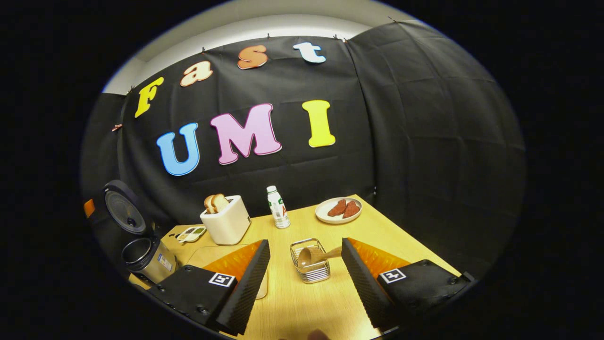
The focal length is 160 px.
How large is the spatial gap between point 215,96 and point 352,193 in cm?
106.9

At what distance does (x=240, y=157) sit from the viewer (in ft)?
2.430

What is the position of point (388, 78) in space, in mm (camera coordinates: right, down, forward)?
(549, -685, 653)

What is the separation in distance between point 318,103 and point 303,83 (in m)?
0.176

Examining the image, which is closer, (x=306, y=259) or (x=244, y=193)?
(x=306, y=259)

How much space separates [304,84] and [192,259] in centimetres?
113.6

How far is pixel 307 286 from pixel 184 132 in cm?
97.7

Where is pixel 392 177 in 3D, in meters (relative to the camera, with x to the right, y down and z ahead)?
(0.561, 0.028, 0.819)

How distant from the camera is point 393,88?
0.658m

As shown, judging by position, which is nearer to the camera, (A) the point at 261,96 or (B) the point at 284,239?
(B) the point at 284,239

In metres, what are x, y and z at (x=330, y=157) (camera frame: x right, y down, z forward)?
(0.159, -0.099, 0.838)

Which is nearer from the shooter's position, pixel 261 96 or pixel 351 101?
pixel 261 96

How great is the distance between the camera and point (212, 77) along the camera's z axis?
62.1cm

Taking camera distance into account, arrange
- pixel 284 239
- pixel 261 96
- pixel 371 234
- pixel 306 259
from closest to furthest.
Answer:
1. pixel 306 259
2. pixel 371 234
3. pixel 284 239
4. pixel 261 96

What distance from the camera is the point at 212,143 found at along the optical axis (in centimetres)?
69.7

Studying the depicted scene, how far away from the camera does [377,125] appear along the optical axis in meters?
0.830

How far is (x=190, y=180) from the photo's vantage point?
0.683 m

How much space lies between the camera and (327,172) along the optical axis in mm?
845

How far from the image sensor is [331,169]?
84.8cm

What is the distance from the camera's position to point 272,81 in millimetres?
717

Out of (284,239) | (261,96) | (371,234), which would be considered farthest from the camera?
(261,96)

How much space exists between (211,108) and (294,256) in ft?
2.910

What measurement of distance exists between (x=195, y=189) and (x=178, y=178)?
0.138 meters
